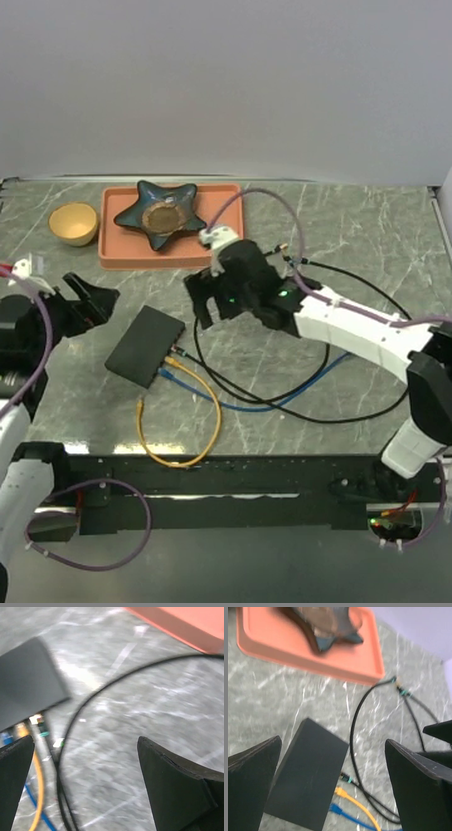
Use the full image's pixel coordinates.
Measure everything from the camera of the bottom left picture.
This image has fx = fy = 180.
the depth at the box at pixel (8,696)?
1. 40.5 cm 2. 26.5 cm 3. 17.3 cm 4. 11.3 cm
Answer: 2.
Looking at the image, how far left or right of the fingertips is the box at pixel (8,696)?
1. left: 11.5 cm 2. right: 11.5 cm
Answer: 1.
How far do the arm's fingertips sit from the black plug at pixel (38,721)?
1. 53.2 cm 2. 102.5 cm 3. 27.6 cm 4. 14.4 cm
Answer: 4.
